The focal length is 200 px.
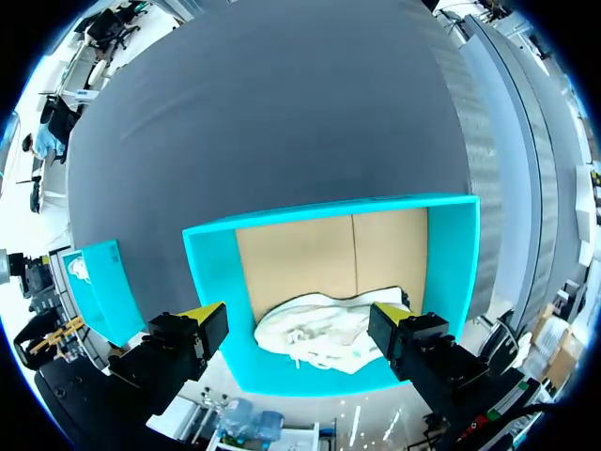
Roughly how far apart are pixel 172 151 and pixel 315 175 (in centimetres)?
31.2

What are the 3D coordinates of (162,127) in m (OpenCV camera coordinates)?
(-0.315, -0.238, 0.334)

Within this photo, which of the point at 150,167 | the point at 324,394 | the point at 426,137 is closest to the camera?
the point at 324,394

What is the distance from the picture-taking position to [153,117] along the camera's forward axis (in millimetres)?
331

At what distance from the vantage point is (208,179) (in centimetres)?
34.2

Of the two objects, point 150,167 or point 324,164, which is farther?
point 150,167

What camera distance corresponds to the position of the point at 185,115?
324 millimetres

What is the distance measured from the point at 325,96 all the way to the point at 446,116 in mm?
253

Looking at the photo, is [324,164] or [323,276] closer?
[324,164]

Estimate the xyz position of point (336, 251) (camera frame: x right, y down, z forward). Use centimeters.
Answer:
(6.5, 3.6, 33.6)

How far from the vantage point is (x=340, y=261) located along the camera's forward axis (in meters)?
0.338

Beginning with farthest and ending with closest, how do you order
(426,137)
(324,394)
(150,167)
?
(150,167) → (426,137) → (324,394)

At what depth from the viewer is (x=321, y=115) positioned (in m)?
0.301

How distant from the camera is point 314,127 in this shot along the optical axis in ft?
1.007

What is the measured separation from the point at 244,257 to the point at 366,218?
0.750 feet

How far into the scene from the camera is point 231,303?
29.5 cm

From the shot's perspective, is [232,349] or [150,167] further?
[150,167]

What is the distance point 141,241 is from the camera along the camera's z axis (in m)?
0.390

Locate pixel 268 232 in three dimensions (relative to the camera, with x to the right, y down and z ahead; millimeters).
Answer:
(-54, 4, 343)

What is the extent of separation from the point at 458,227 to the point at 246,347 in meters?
0.403

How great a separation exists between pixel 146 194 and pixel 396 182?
53.7 centimetres

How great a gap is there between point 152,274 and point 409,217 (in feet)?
1.956

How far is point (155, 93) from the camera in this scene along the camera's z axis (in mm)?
319
